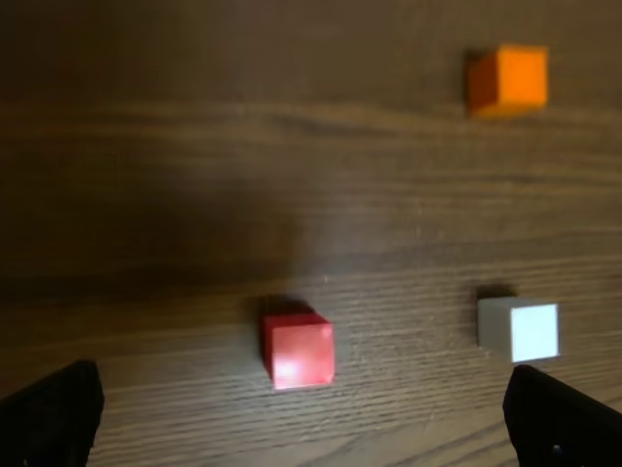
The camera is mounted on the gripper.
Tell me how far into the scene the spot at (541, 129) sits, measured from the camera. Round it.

approx. 23 centimetres

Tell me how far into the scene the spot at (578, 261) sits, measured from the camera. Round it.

approx. 24 centimetres

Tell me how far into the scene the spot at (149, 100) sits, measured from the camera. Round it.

approx. 19 centimetres

